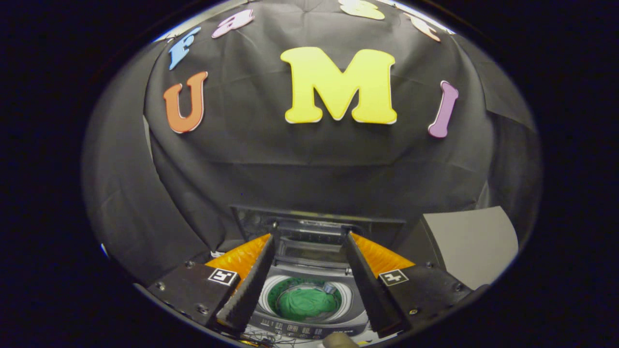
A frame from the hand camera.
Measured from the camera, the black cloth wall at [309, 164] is 520 mm away.
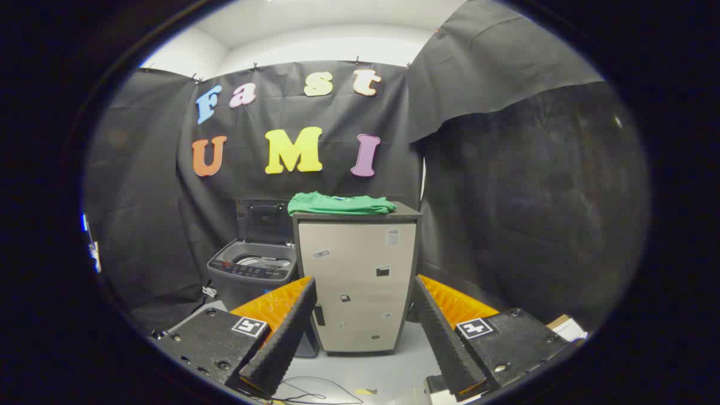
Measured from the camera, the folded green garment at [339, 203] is 578 mm away.
